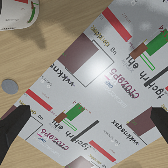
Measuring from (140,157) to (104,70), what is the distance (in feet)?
0.60

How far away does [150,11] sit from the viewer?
0.557ft

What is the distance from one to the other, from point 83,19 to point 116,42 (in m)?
0.05

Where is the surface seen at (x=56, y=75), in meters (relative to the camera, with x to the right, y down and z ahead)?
(-0.038, -0.012, 0.211)

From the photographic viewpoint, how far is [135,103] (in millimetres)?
220

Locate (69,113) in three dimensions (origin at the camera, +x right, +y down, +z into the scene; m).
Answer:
(-0.024, 0.047, 0.235)

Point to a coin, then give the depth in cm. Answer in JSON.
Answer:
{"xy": [9, 86], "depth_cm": 22.1}

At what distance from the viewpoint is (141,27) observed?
178 millimetres

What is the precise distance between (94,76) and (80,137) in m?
0.11

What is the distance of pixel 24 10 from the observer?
13.9 centimetres

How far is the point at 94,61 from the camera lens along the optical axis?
0.20 m

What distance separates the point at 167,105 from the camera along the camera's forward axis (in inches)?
8.59

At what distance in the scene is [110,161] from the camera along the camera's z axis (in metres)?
0.27

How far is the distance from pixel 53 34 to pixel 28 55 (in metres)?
0.04

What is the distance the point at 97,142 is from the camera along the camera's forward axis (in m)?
0.26
